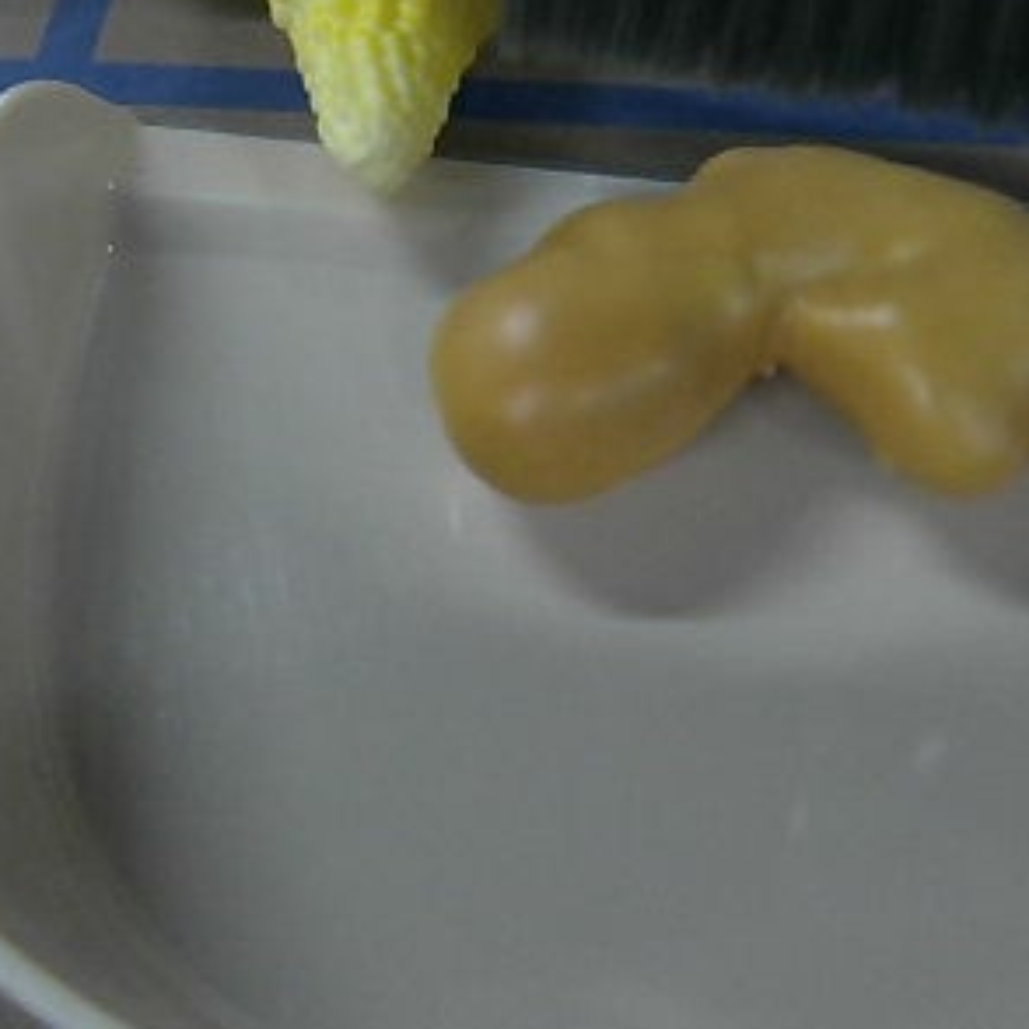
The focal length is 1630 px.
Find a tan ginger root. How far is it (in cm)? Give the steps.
Location: (978, 327)
Edge pixels: (912, 170), (917, 478)
Span in pixels = √((917 - 912)² + (478 - 170)²) = 308 px
Real span ≈ 4.3 cm
Depth = focal length × real span / span in pixels = 1630 × 4.3 / 308 = 22.8 cm
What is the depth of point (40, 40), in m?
0.292
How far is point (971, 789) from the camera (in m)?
0.211
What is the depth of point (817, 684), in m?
0.219
